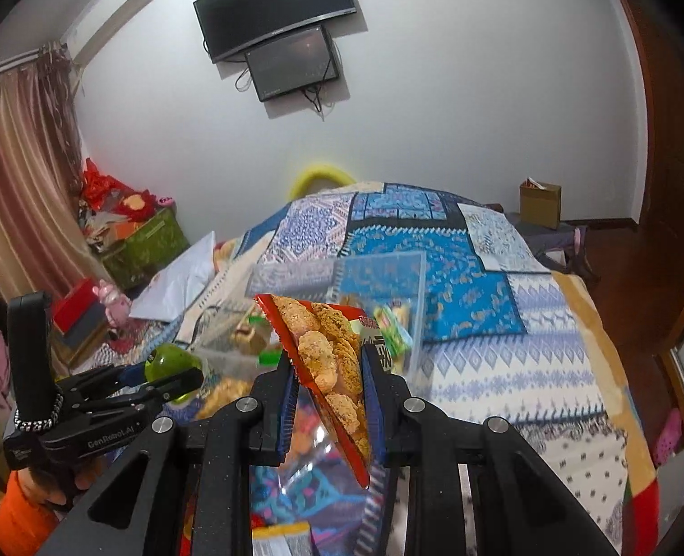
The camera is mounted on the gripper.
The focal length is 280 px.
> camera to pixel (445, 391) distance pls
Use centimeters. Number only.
24.9
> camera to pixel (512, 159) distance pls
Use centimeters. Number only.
114.1
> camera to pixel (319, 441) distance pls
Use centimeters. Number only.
21.8
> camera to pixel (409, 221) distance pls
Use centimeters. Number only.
51.3
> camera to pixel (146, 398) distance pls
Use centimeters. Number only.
13.5
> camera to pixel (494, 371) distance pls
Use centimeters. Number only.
24.2
